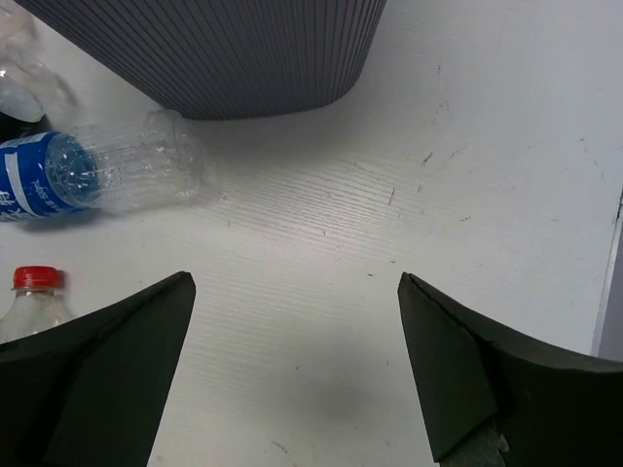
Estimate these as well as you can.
- After a left-right mirror of this image, would the red-labelled bottle at <37, 310> sit in the left or right half?
- Right
- If the gripper swept sideways toward the blue-labelled bottle at <113, 167>, which of its sides, right or left, would the gripper reach last, as seen from the camera?
- Left
